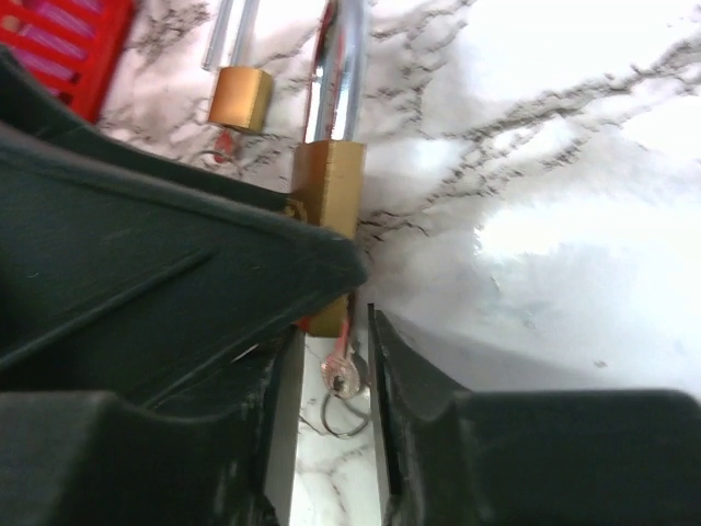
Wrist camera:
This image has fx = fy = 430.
Please report the distance between the lens and point (558, 246). In cm, please. No need to be exact. Just the number.
12
depth check: point (188, 182) vs point (546, 141), which is farther
point (188, 182)
I want to know how far point (96, 151) is from the camera. In cm, please. No need to be exact. Just the number.
14
Estimate how far from the lens point (504, 18) is. In cm, please. No need to be exact. Just the number.
14
How far from the camera would you say point (633, 266) is in cm? No need to be exact. Just the number.
11
Distance of point (510, 91) from camera < 7.9 cm? Reply YES or NO.
NO.
